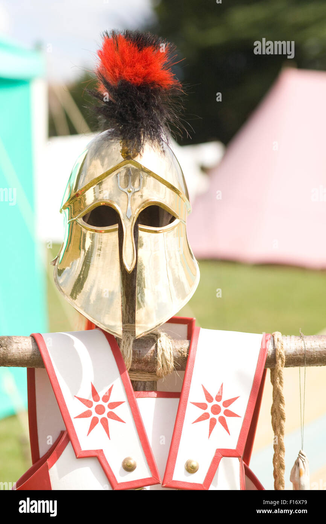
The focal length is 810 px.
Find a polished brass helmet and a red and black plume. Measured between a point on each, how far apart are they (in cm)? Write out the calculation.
Polished brass helmet: pixel (127, 236), depth ≈ 119.9 cm
Red and black plume: pixel (137, 88), depth ≈ 119.3 cm
Offset in the image plane ≈ 21.9 cm
Depth offset = 119.9 - 119.3 = 0.6 cm
Straight-line distance = √(offset in the image plane² + depth offset²) = √(21.9² + 0.6²) = 21.9 cm
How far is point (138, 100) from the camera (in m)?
1.19
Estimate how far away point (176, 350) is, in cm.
121.2
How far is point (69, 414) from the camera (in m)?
1.15
